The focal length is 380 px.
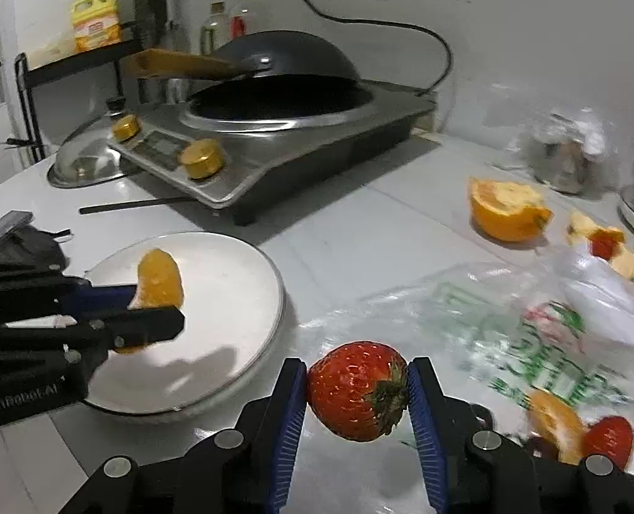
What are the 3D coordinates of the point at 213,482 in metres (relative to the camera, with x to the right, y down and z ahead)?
(-0.022, 0.045, 0.064)

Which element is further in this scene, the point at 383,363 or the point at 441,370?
the point at 441,370

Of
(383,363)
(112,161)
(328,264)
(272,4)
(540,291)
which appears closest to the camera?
(383,363)

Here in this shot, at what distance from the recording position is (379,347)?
11.8 cm

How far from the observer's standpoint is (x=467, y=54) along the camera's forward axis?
1.791ft

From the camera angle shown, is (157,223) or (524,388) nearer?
(524,388)

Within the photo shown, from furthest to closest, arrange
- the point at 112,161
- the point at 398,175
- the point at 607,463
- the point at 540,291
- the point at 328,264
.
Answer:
the point at 112,161, the point at 398,175, the point at 328,264, the point at 540,291, the point at 607,463

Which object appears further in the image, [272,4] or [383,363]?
[272,4]

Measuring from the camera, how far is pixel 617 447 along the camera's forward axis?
0.435 feet

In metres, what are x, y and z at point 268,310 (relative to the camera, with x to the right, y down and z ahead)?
(-0.035, 0.038, 0.266)

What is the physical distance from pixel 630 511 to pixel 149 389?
10.18 inches

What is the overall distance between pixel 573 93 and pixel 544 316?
18.20 inches

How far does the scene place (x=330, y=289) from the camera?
0.317m

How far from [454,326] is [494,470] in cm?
19.1

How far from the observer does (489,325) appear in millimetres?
241

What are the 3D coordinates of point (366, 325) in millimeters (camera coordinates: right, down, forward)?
(34, 47, 257)

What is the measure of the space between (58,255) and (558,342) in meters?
0.468

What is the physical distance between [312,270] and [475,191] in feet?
0.606

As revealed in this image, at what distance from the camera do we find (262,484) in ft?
0.224

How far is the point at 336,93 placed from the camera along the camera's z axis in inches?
20.04

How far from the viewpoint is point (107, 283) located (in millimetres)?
297

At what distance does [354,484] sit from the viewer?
0.182 metres

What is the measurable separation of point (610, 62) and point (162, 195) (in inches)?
27.00
